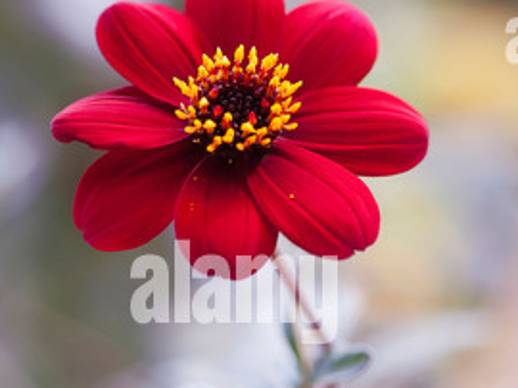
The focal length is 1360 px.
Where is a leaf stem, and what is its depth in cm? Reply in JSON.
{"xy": [325, 344], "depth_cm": 27.1}
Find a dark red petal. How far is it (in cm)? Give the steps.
Location: (361, 129)
Opposite edges: (298, 114), (426, 146)
Size in pixels = √((426 − 298)² + (146 − 114)²) = 132 px
Physical size ≈ 2.4 cm
Distance from the camera = focal length × physical size / size in pixels = 1360 × 2.4 / 132 = 24.7 cm
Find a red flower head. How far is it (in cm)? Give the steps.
Location: (236, 125)
Opposite edges: (52, 129), (421, 118)
Size in pixels = √((421 − 52)² + (129 − 118)²) = 369 px
Physical size ≈ 6.8 cm
Distance from the camera = focal length × physical size / size in pixels = 1360 × 6.8 / 369 = 25.1 cm
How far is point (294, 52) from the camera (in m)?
0.260
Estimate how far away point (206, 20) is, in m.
0.262
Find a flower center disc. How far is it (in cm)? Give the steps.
Location: (238, 102)
Opposite edges: (177, 114), (302, 83)
Size in pixels = √((302 − 177)² + (114 − 83)²) = 129 px
Physical size ≈ 2.4 cm
Distance from the camera = focal length × physical size / size in pixels = 1360 × 2.4 / 129 = 25.3 cm
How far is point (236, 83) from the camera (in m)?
0.261
